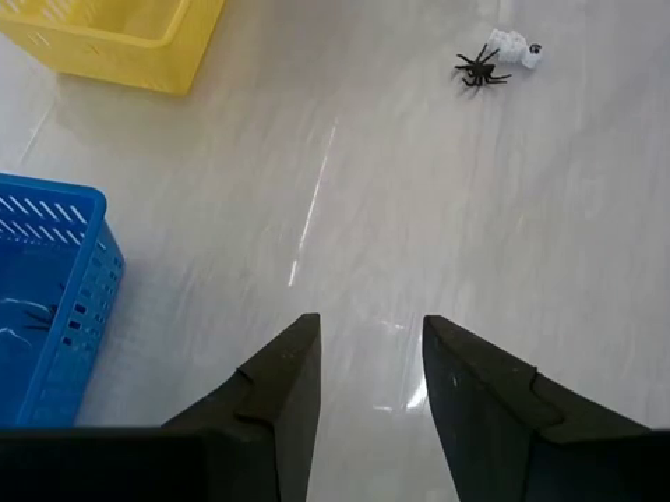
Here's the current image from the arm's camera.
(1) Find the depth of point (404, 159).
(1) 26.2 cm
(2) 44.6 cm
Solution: (1)
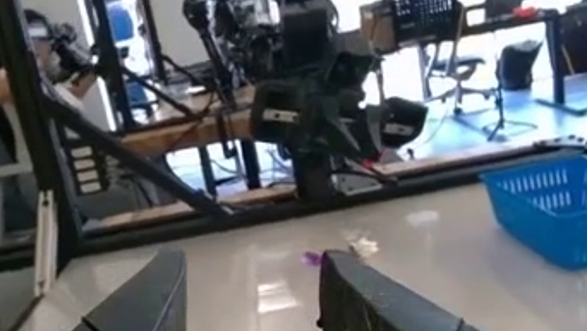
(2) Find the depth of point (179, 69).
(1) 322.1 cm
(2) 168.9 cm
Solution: (1)
